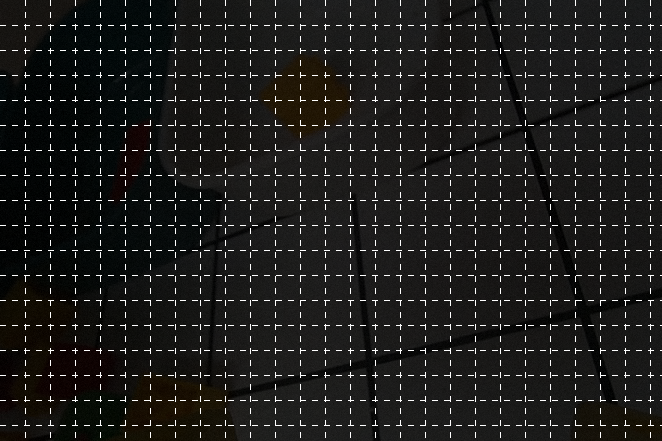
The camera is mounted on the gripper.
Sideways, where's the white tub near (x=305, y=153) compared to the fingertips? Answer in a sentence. Laterally, the white tub near (x=305, y=153) lies away from the gripper tips by 1.6 in to the left.
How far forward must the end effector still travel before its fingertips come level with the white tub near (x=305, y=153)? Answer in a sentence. The forward distance from the fingertips along the tool axis to the white tub near (x=305, y=153) is 5.8 in.
